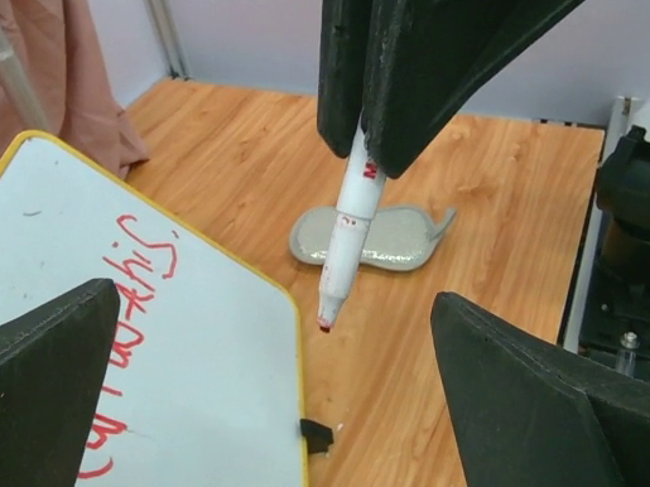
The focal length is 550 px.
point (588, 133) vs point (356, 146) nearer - Point (356, 146)
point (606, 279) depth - 51 centimetres
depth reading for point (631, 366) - 46 centimetres
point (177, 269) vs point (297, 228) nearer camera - Point (177, 269)
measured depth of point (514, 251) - 56 centimetres
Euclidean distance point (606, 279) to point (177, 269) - 38 centimetres
